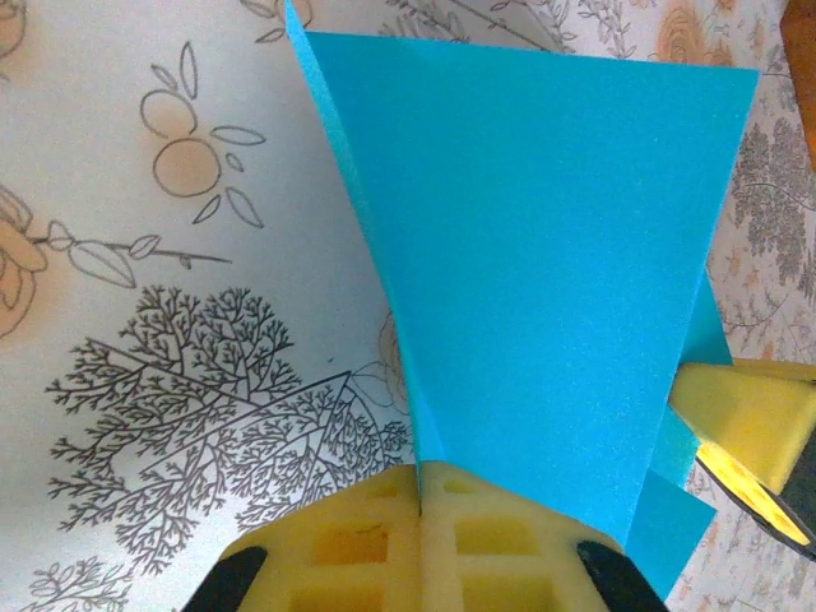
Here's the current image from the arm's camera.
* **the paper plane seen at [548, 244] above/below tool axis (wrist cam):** 3.4cm up
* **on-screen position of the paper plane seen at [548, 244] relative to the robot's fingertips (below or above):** above
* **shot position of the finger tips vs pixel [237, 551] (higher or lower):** higher
